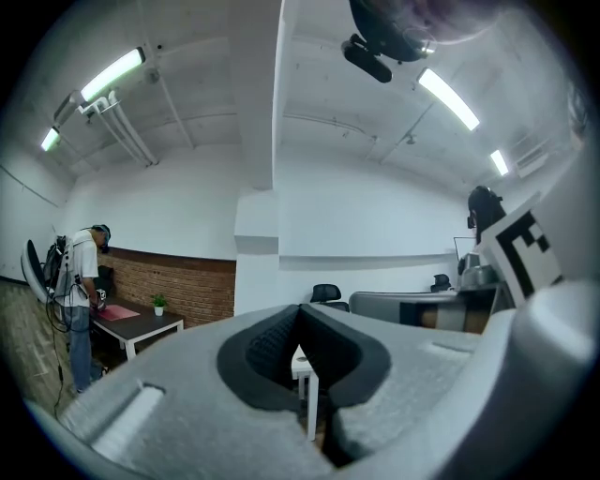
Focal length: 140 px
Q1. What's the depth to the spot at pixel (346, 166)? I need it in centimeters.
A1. 187.1 centimeters

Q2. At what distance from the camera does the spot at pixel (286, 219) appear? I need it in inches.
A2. 58.4 inches

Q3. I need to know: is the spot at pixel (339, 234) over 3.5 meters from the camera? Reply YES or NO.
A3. NO

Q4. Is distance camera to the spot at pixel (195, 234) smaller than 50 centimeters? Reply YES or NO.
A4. NO

